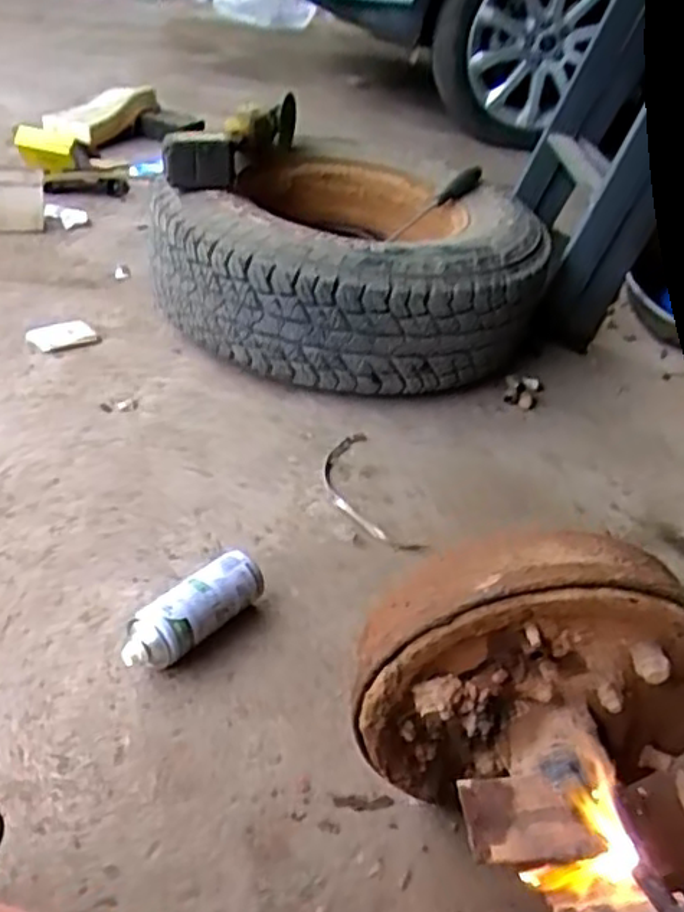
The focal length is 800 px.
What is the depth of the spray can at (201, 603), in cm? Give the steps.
Opposite edges: (123, 662), (255, 564)
Real size ≈ 18.4 cm
Size in the image = √((255 - 123)² + (662 - 564)²) = 164 px
Depth = focal length · real size / size in the image = 800 · 18.4 / 164 = 89.8 cm
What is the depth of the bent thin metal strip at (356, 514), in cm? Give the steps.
Opposite edges: (346, 435), (409, 552)
Real size ≈ 19.0 cm
Size in the image = √((409 - 346)² + (552 - 435)²) = 133 px
Depth = focal length · real size / size in the image = 800 · 19.0 / 133 = 114.3 cm
